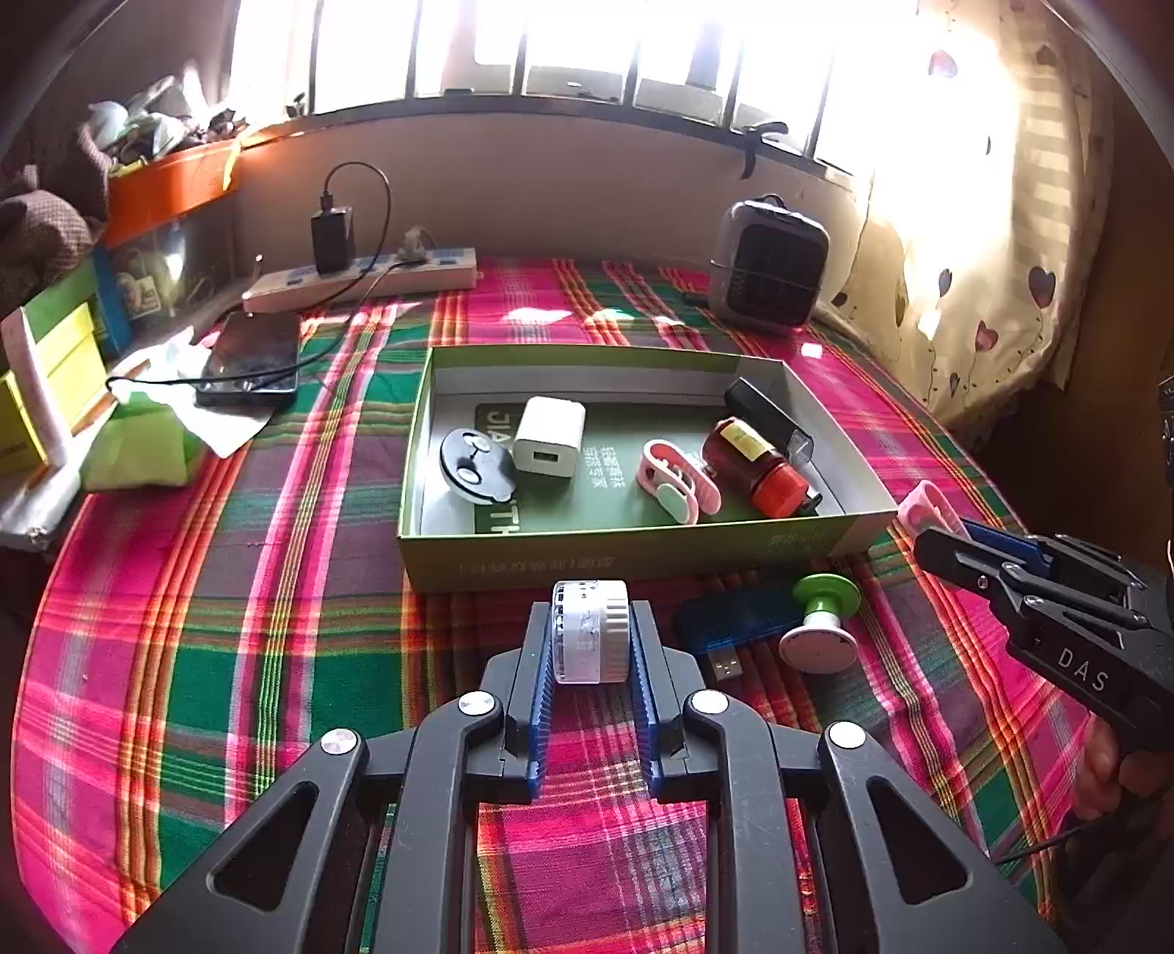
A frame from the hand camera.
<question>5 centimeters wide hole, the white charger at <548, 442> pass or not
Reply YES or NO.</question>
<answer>YES</answer>
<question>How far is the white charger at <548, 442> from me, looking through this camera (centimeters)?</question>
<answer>21.6 centimeters</answer>
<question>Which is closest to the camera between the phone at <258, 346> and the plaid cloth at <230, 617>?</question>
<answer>The plaid cloth</answer>
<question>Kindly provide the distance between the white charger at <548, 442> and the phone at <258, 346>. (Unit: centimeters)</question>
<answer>25.5 centimeters</answer>
